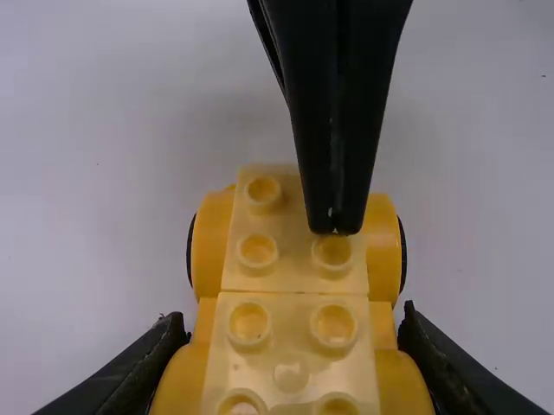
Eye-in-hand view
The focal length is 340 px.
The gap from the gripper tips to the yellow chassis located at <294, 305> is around 3 centimeters.
